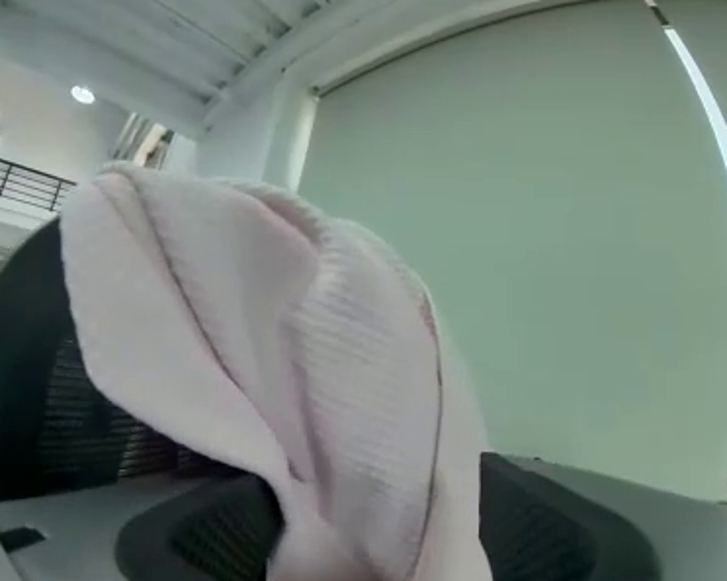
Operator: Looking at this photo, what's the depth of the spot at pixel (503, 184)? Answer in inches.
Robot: 35.5 in
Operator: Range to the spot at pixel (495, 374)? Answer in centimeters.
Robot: 80.4 cm
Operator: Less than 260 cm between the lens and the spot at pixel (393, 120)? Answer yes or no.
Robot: yes
